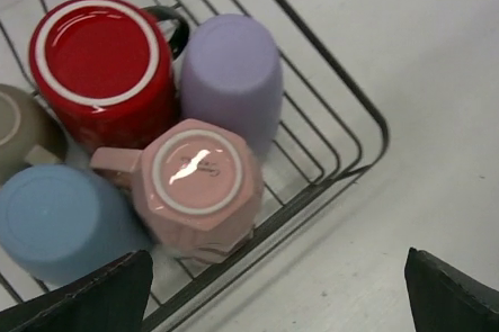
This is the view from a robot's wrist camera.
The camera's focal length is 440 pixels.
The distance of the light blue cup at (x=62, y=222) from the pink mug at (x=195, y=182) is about 69mm.
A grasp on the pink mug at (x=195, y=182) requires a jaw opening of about 68mm.
